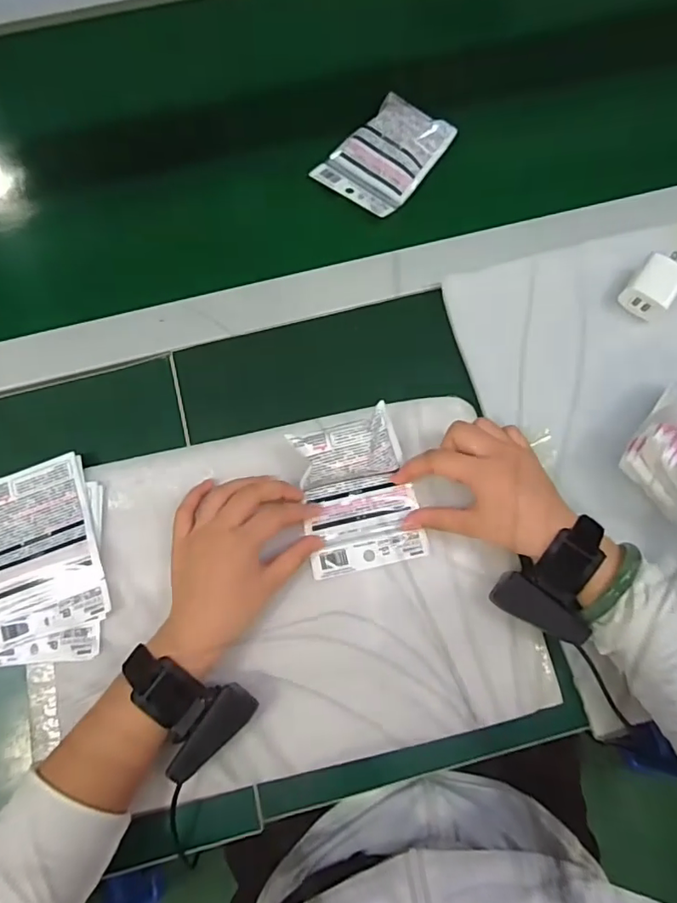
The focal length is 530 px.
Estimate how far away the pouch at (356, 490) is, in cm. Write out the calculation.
Edge pixels: (338, 423), (372, 568)
Actual span: about 12.1 cm
Span in pixels = sqrt((372 - 338)^2 + (568 - 423)^2) = 149 px
Distance = focal length * actual span / span in pixels = 530 * 12.1 / 149 = 43.0 cm
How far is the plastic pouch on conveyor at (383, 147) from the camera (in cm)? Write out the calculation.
Edge pixels: (418, 108), (347, 199)
Actual span: about 11.9 cm
Span in pixels = sqrt((418 - 347)^2 + (199 - 108)^2) = 115 px
Distance = focal length * actual span / span in pixels = 530 * 11.9 / 115 = 54.8 cm
